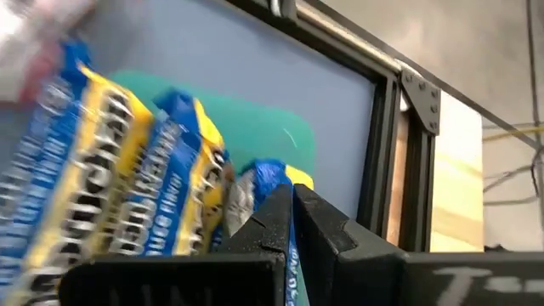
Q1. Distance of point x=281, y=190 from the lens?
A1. Depth: 0.10 m.

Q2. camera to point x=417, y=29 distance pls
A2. About 1.80 m from the camera.

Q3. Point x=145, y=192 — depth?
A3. Somewhere near 0.11 m.

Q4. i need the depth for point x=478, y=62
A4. About 1.99 m from the camera.

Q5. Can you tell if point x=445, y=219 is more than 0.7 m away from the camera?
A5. No.

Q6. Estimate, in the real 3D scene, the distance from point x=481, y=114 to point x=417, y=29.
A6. Roughly 0.72 m in a straight line.

